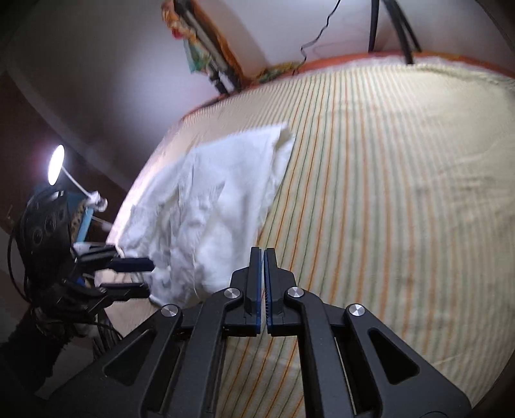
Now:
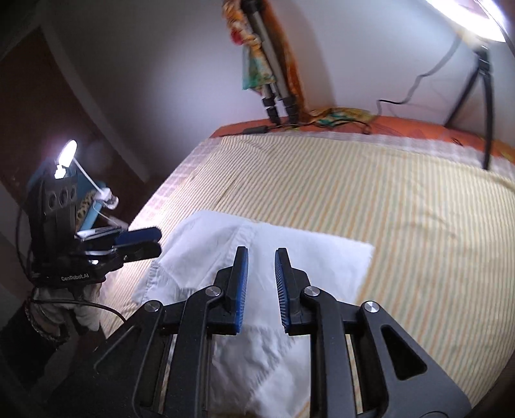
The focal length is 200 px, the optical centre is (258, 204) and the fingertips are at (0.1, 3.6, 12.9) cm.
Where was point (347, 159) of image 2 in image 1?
[280, 95]
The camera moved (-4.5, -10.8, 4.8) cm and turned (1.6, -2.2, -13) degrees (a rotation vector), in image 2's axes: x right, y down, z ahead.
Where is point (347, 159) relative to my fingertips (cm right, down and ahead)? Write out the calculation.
Match in image 1: (280, 95)
Lens distortion: too large to triangulate
Depth ≈ 27.3 cm
Right of the camera ≈ 13.4 cm
Down from the camera ≈ -6.7 cm
Offset = (right, down, depth) - fingertips = (13.4, -6.7, 27.3) - (0.1, 3.6, 12.9) = (13.3, -10.3, 14.4) cm
Between the fingers? no
